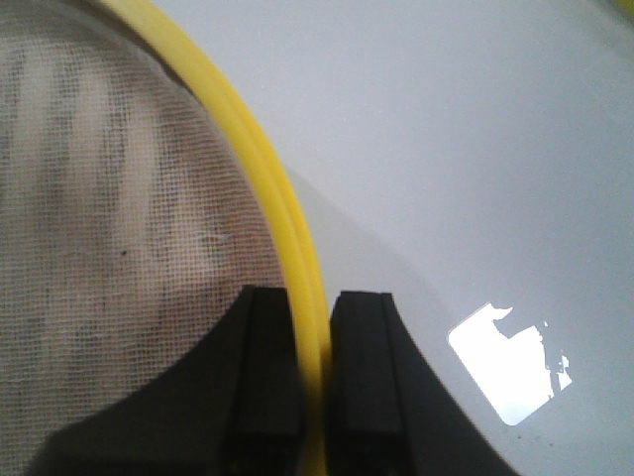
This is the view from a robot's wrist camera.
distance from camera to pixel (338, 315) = 10.4 cm
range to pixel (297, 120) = 24.9 cm
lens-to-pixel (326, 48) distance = 25.6 cm
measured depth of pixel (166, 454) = 6.2 cm
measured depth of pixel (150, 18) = 10.2 cm
